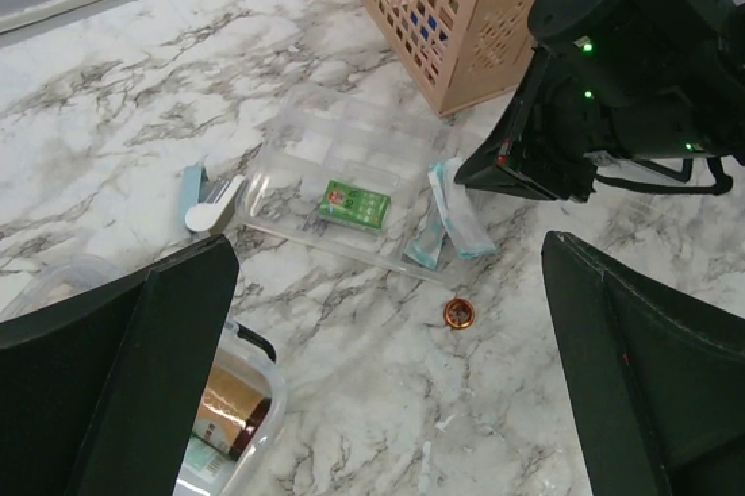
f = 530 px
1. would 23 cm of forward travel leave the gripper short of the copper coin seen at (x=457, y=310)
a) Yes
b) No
b) No
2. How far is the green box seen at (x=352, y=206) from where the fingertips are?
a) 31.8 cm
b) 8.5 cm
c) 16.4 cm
a) 31.8 cm
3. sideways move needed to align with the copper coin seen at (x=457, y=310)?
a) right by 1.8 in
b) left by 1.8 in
a) right by 1.8 in
